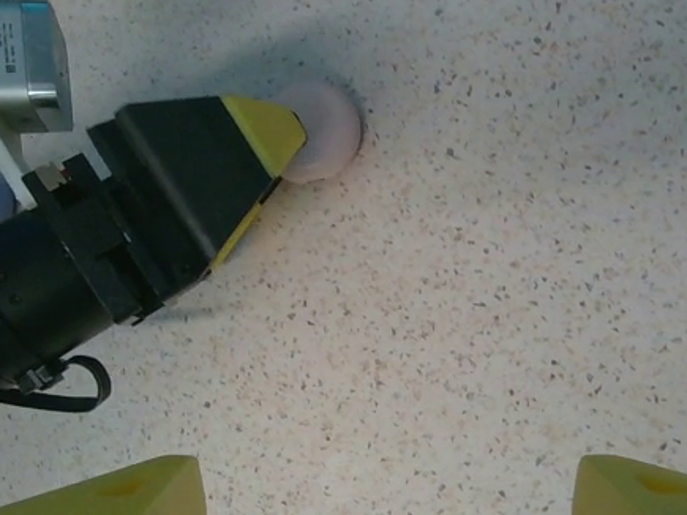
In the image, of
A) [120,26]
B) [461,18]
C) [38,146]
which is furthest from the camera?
[38,146]

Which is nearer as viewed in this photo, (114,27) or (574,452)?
(574,452)

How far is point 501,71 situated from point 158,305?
0.559ft

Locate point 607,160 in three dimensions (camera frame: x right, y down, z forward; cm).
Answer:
(10.3, -3.8, 23.6)

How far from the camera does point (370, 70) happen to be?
11.78 inches

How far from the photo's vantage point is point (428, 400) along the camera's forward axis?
264mm

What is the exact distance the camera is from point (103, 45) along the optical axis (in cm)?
41.3

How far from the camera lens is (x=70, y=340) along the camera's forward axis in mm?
236

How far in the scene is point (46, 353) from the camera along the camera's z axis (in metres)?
0.232

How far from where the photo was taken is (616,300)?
22.8 cm

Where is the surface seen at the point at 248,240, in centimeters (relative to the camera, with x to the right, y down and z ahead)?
(-4.9, -0.9, 32.8)

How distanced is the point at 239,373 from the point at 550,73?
207 mm

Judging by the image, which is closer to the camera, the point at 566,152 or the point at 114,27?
the point at 566,152

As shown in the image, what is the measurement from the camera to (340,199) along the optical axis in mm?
300

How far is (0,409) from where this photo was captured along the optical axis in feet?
1.403

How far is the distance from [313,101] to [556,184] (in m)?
0.125

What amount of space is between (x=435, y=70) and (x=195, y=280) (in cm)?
14.3

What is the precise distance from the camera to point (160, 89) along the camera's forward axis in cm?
37.8

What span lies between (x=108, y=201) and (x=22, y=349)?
6.1 centimetres

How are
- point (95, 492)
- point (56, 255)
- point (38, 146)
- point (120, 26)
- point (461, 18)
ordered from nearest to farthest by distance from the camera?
point (95, 492)
point (56, 255)
point (461, 18)
point (120, 26)
point (38, 146)

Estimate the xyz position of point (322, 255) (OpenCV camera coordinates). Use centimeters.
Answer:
(-1.0, -0.1, 30.2)

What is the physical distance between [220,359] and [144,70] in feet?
0.618

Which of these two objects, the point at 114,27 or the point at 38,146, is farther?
the point at 38,146
